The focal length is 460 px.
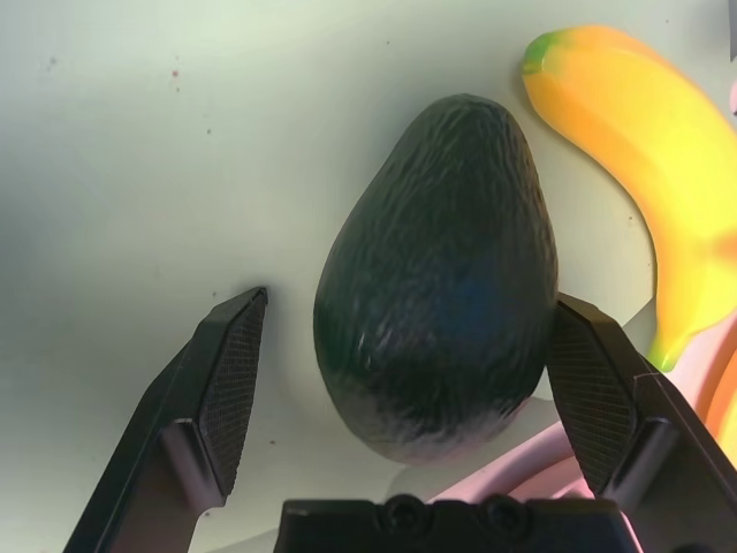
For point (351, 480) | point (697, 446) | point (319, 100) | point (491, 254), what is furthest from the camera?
point (351, 480)

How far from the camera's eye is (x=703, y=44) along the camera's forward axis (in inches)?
6.55

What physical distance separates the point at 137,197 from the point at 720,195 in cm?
18.5

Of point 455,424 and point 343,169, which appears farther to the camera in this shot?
point 343,169

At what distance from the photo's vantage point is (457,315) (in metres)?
0.093

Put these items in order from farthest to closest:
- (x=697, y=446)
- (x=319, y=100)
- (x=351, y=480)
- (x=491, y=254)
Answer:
1. (x=351, y=480)
2. (x=319, y=100)
3. (x=491, y=254)
4. (x=697, y=446)

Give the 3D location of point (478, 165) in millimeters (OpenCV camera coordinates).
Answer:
(25, -24, 99)

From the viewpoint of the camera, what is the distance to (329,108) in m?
0.121

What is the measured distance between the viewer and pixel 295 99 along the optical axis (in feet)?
0.386

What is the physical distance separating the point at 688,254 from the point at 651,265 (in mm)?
19

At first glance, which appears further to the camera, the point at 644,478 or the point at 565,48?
the point at 565,48

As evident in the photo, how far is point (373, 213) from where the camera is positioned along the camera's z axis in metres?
0.101

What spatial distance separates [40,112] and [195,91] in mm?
33

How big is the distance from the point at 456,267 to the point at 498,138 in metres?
0.033

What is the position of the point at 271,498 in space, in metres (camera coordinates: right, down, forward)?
(-0.030, 0.074, 0.150)

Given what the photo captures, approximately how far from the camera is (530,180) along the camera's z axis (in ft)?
0.345

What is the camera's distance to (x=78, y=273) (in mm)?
111

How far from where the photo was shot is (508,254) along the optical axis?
9.6cm

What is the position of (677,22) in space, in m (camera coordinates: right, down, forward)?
(0.112, -0.090, 0.159)

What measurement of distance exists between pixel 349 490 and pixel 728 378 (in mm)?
199

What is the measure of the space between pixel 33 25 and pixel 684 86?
17.1 centimetres

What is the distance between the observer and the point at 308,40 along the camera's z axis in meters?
0.114

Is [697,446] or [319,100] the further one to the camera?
[319,100]
